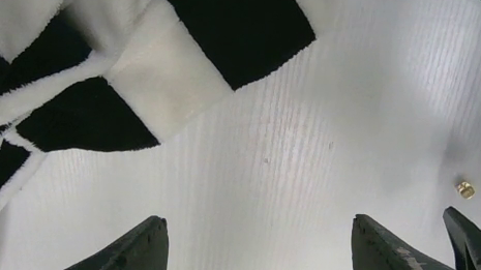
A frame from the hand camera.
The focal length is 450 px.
<question>Want the black-and-white striped cloth at (29, 37) farther from the image centre? Push it from which side, left or right?</question>
<answer>right</answer>
<question>If this photo were mirrored side-to-side, on which side of centre would the black-and-white striped cloth at (29, 37) be: right or left?</question>
<answer>right</answer>
